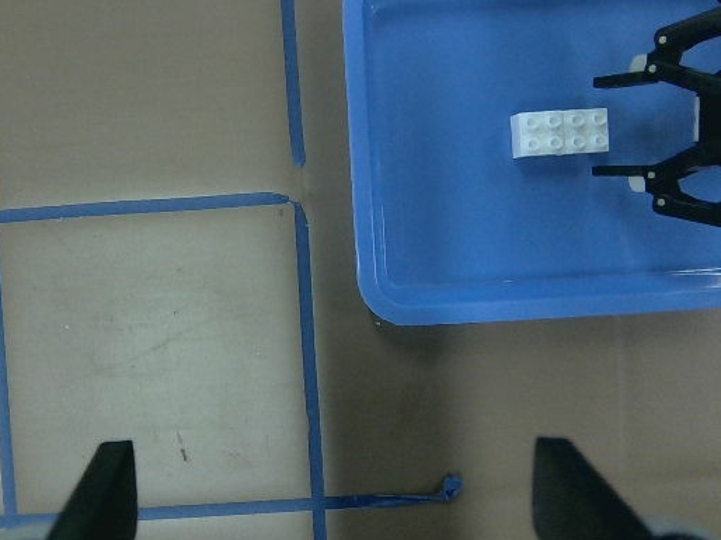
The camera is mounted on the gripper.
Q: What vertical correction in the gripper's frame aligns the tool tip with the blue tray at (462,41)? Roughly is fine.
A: 15 cm up
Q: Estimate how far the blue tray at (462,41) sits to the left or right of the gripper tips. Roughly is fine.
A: 12 cm to the right
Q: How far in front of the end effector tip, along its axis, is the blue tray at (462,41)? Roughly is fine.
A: 35 cm
